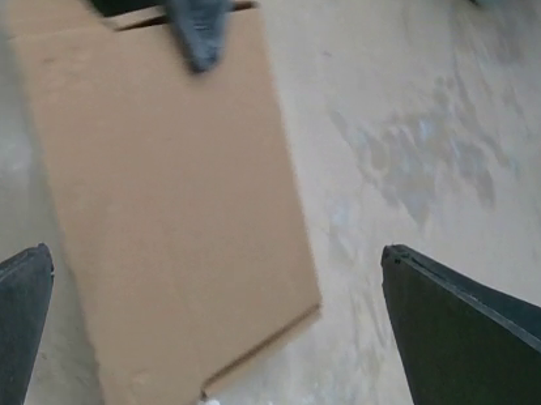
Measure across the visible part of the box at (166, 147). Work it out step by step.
Physical span ≈ 18.5 cm
Opposite edges: (131, 13), (227, 382)
Span in pixels = √((227 - 131)² + (382 - 13)²) = 381 px
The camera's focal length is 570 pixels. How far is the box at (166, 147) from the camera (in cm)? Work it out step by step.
Distance from the camera = focal length × physical span / span in pixels = 570 × 18.5 / 381 = 27.7 cm
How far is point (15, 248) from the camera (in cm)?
31.9
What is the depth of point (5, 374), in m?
0.114
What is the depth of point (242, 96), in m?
0.294
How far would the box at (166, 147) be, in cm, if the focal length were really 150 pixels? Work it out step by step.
Distance from the camera = focal length × physical span / span in pixels = 150 × 18.5 / 381 = 7.3 cm
